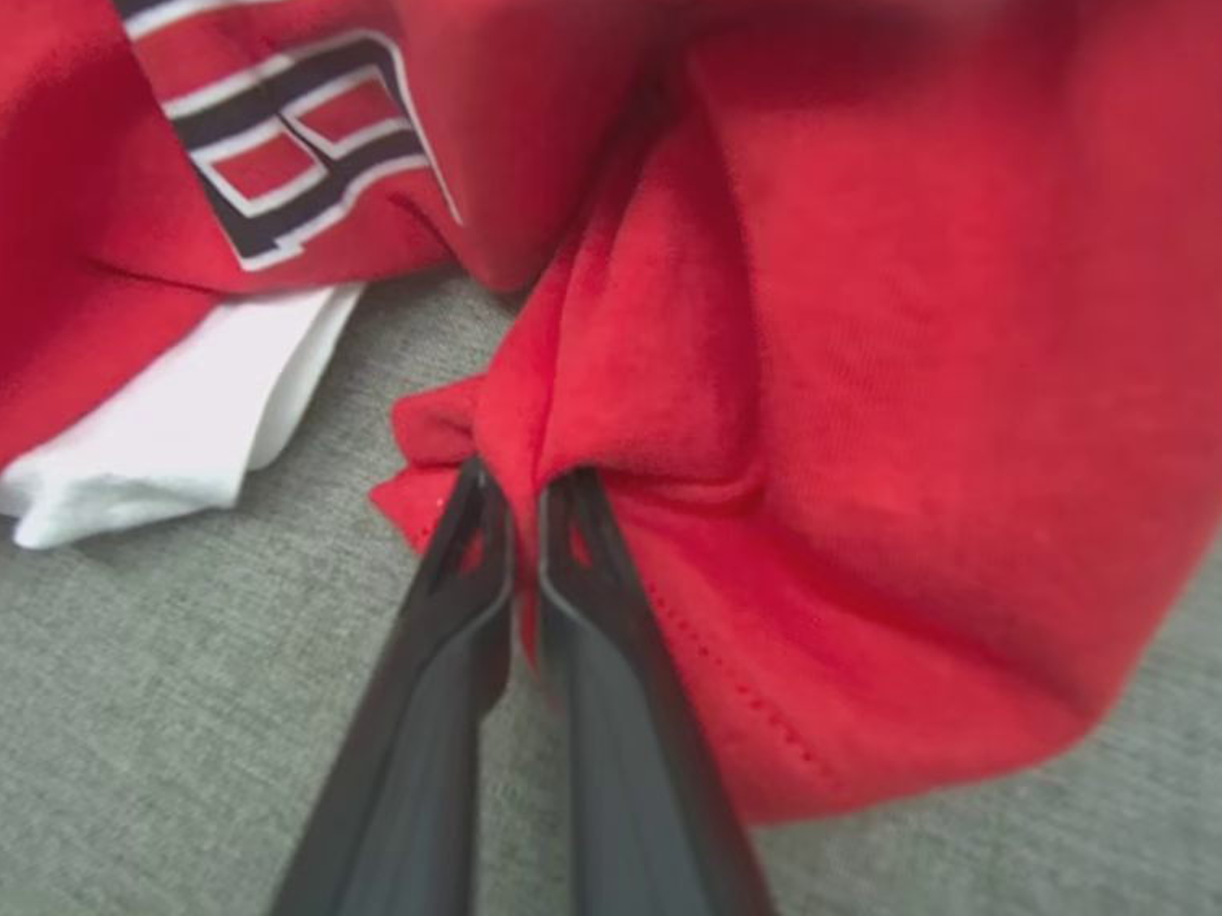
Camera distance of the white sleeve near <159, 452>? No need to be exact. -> 0.12 meters
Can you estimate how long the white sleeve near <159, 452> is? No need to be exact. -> 0.06 meters
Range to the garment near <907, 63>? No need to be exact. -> 0.07 meters
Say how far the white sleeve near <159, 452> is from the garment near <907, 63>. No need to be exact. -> 0.10 meters
